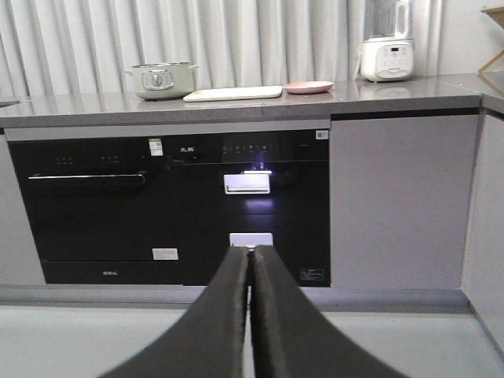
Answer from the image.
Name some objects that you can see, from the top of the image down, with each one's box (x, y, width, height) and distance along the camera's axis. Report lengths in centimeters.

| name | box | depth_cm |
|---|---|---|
| white blender | [361, 0, 53, 82] | 159.9 |
| silver cooking pot | [125, 62, 73, 37] | 152.7 |
| pink plate | [284, 81, 49, 13] | 146.7 |
| white cutting board | [183, 86, 100, 16] | 156.0 |
| black oven | [9, 130, 322, 156] | 149.2 |

